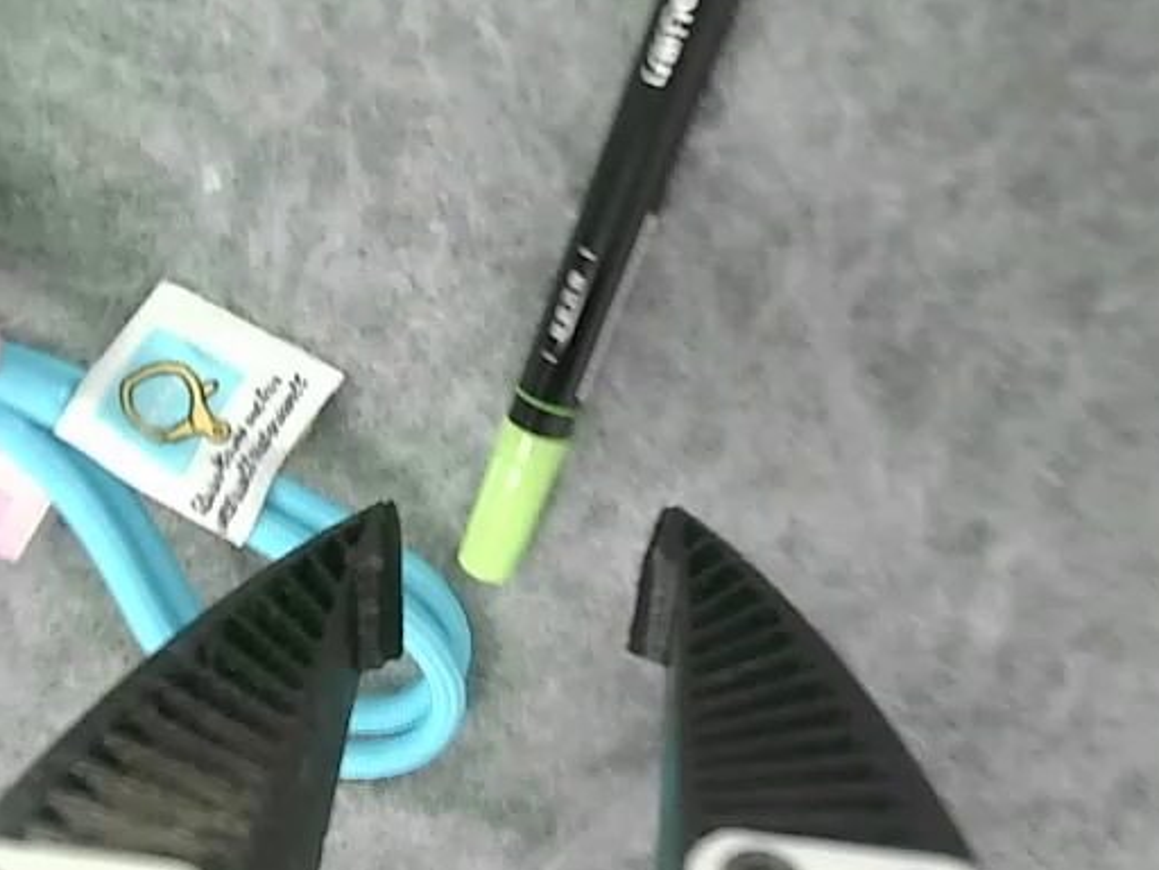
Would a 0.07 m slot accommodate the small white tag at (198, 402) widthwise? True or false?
true
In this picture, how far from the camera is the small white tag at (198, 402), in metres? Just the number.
0.149
